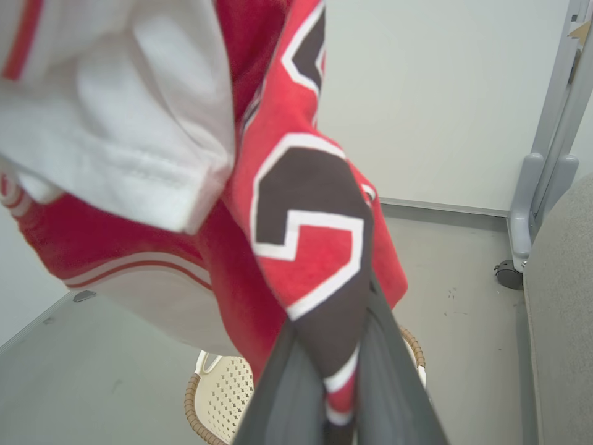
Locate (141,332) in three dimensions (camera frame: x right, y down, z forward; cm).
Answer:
(-34.9, 24.8, 71.7)

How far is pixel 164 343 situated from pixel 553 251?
73.8 centimetres

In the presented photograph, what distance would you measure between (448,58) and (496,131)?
0.191 meters

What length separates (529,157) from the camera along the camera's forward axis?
2.007ft

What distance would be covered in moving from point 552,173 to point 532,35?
11.50 inches

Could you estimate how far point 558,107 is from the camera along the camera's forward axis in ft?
1.799

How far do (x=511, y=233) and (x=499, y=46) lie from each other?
40.6cm

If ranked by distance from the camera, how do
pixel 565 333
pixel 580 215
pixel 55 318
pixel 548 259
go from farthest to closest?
1. pixel 55 318
2. pixel 548 259
3. pixel 580 215
4. pixel 565 333

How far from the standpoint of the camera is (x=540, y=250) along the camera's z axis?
0.442 m

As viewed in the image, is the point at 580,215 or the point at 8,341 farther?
the point at 8,341

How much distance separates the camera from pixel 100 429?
555 millimetres

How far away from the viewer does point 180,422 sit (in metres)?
0.537

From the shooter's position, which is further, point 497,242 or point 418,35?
point 497,242

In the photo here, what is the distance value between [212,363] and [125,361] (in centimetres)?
32.5

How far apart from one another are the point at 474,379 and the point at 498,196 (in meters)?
0.444

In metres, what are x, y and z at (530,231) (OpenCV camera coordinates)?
(0.546, 0.021, 0.647)

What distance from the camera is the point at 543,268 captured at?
406 mm

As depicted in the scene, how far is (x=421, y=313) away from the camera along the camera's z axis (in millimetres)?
606

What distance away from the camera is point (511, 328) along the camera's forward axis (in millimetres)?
539

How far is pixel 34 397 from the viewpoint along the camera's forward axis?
63.2cm

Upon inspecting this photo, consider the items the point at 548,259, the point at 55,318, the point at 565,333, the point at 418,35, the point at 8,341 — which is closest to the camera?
the point at 565,333

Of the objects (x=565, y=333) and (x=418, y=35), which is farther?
(x=418, y=35)

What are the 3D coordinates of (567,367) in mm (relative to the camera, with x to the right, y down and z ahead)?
(284, 153, 283)
